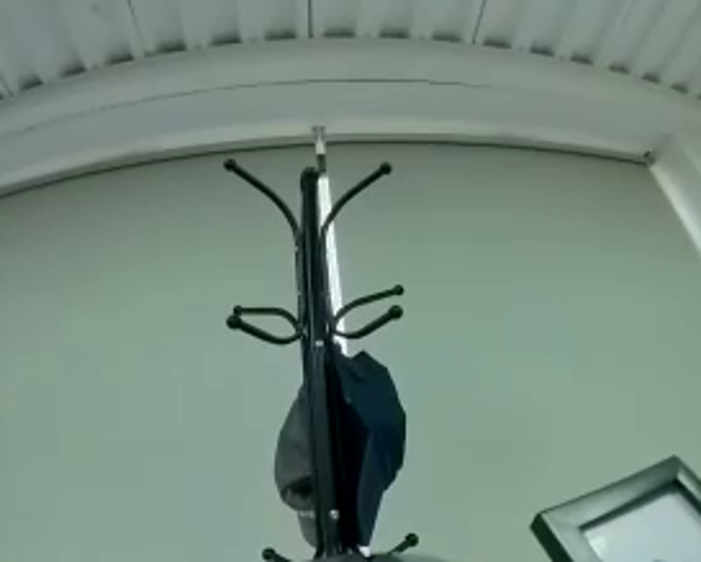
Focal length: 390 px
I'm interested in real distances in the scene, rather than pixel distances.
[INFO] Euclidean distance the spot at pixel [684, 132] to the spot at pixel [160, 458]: 2.74 meters
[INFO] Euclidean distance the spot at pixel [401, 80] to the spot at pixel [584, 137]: 0.90 meters
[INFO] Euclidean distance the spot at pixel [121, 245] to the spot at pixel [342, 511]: 1.30 meters
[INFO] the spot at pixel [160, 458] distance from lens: 0.91 meters
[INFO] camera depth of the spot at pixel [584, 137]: 1.68 meters
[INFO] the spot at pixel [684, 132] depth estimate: 1.66 meters
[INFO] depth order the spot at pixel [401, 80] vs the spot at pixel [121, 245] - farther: the spot at pixel [401, 80]
